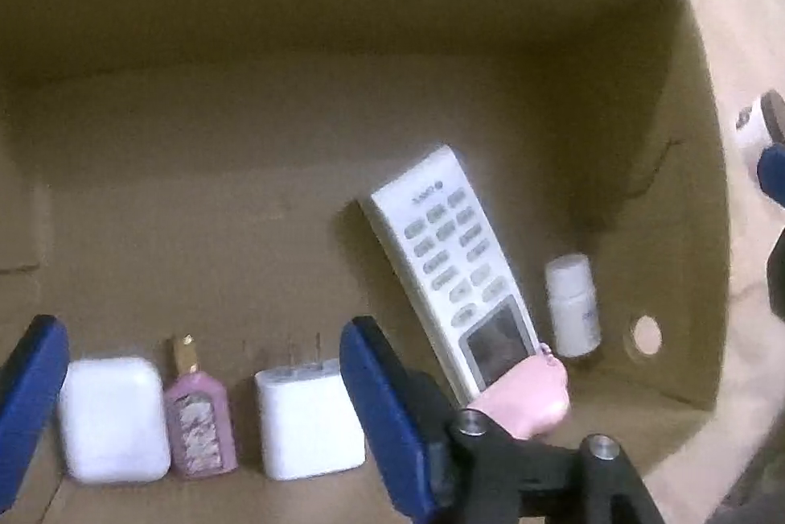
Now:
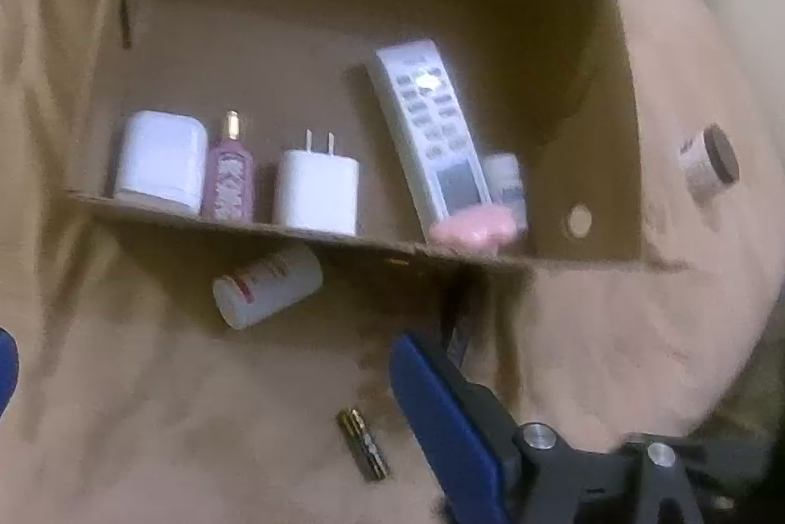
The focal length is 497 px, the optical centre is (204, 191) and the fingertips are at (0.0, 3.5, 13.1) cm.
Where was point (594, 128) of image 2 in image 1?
[670, 214]
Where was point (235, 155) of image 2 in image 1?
[198, 396]
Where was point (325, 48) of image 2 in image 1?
[300, 193]
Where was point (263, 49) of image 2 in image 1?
[210, 220]
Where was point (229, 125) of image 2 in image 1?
[184, 355]
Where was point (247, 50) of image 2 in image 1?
[188, 228]
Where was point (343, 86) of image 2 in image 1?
[333, 243]
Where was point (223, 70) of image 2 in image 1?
[164, 270]
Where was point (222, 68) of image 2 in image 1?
[162, 267]
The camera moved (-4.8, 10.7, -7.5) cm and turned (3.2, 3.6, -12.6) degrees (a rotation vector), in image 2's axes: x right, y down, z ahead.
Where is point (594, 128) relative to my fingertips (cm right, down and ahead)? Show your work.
Same point in image 1: (670, 214)
Lens distortion: too large to triangulate
Depth by eye ≈ 23.1 cm
Right of the camera ≈ 23.7 cm
Down from the camera ≈ -3.8 cm
Offset = (right, down, depth) - fingertips = (23.7, -3.8, 23.1) - (0.0, 3.5, 13.1) = (23.7, -7.3, 10.0) cm
If I closed now, would that point be between the fingertips? no
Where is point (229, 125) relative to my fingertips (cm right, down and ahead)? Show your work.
Same point in image 1: (184, 355)
Lens distortion: small
Corrected for the turn = (184, 355) rotated by (-3.2, -3.6, 12.6) degrees = (113, 375)
Parallax in y = 375 - 125 = 250 px
Pixels from centre = 375 - 191 = 184 px
Depth = (focal length * move down - pixels from centre * move ahead) / parallax = (497 * 10.7 - 184 * (-7.5)) / 250 = (5317.9 - (-1380)) / 250 = 6697.9 / 250 = 26.8 cm
Right of the camera = (x - centre x) * depth / focal length = (229 - 204) * 26.8 / 497 = 1.3 cm
Down from the camera = (y - centre y) * depth / focal length = (125 - 191) * 26.8 / 497 = -3.6 cm
Offset = (right, down, depth) - fingertips = (1.3, -3.6, 26.8) - (0.0, 3.5, 13.1) = (1.3, -7.1, 13.7) cm
If I closed now, would that point be between the fingertips? no
